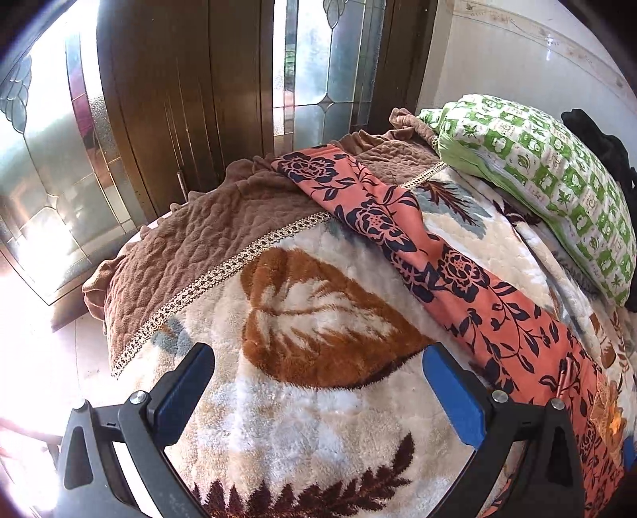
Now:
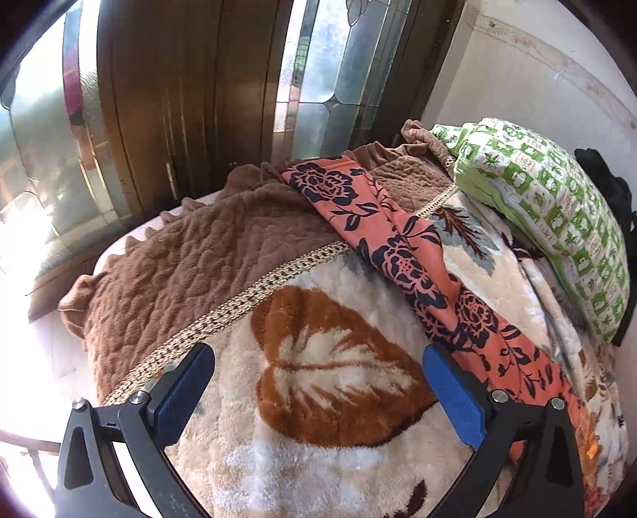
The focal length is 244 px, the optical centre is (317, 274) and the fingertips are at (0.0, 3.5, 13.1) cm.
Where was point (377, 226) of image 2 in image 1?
[352, 195]
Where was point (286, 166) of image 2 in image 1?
[275, 157]
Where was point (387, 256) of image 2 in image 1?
[359, 215]
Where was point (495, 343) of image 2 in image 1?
[486, 298]
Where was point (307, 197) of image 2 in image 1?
[292, 178]
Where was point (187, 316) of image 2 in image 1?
[189, 278]
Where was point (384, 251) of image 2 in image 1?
[357, 212]
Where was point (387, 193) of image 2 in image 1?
[368, 171]
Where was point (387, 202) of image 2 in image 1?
[369, 178]
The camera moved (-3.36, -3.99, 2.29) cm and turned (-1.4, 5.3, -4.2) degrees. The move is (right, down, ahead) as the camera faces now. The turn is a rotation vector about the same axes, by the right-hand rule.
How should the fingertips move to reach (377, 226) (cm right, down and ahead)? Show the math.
Match in image 1: (352, 195)
Lens distortion: small
Corrected for the turn = (352, 195) rotated by (1.4, -5.3, 4.2) degrees = (335, 191)
Parallax in x = 335 - 377 = -42 px
Pixels from centre = 335 - 317 = 18 px
Depth = (focal length · move right - pixels from centre · move ahead) / parallax = (244 · (-3.36) - 18 · 2.29) / (-42) = (-819.84 - 41.22) / (-42) = -861.06 / (-42) = 20.5 cm
Right of the camera ≈ 5.2 cm
Down from the camera ≈ -4.1 cm
Offset = (right, down, depth) - fingertips = (5.2, -4.1, 20.5) - (0.0, 3.5, 13.1) = (5.2, -7.6, 7.4) cm
Would closing now pinch that exact spot? no
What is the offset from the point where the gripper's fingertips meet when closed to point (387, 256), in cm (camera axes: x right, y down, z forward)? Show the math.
Match in image 1: (359, 215)
Lens distortion: small
Corrected for the turn = (359, 215) rotated by (1.4, -5.3, 4.2) degrees = (341, 212)
Parallax in x = 341 - 387 = -46 px
Pixels from centre = 341 - 317 = 24 px
Depth = (focal length · move right - pixels from centre · move ahead) / parallax = (244 · (-3.36) - 24 · 2.29) / (-46) = (-819.84 - 54.96) / (-46) = -874.8 / (-46) = 19.0 cm
Right of the camera ≈ 5.7 cm
Down from the camera ≈ -1.4 cm
Offset = (right, down, depth) - fingertips = (5.7, -1.4, 19.0) - (0.0, 3.5, 13.1) = (5.7, -4.9, 5.9) cm
Would closing now pinch that exact spot? no
